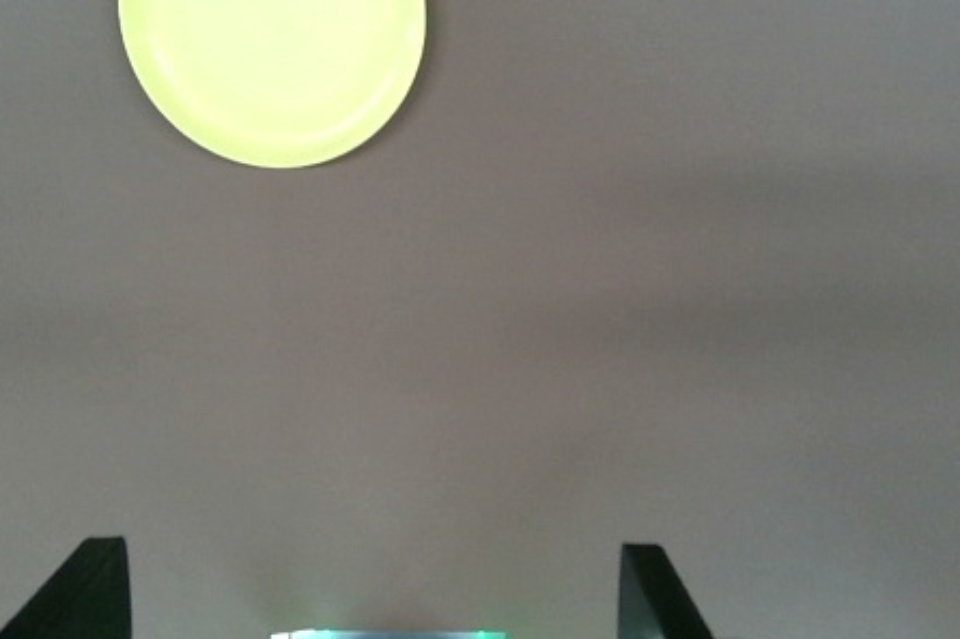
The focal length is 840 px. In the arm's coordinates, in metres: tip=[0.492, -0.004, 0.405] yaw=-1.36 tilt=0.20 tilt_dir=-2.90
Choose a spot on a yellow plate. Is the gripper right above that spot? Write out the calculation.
Yellow plate: pixel (272, 11)
Spot straight below the gripper: (411, 163)
Offset right in the picture ~ -0.084 m
Offset up in the picture ~ 0.097 m
Picture right, in the arm's axes = (cos(yaw), sin(yaw)) = (cos(-1.36), sin(-1.36)) = (0.209, -0.978)
Picture up, in the arm's axes = (-sin(yaw), cos(yaw)) = (0.978, 0.209)
Move = offset right * picture right + offset up * picture up = -0.084 * (0.209, -0.978) + 0.097 * (0.978, 0.209) = (0.077, 0.102) m
New position = tip + move = (0.492, -0.004) + (0.077, 0.102) = (0.569, 0.098) m
Length of the move = sqrt(0.077**2 + 0.102**2) = 0.128 m
Lined up (within 0.02 m)? 0.128 >= 0.02, so no
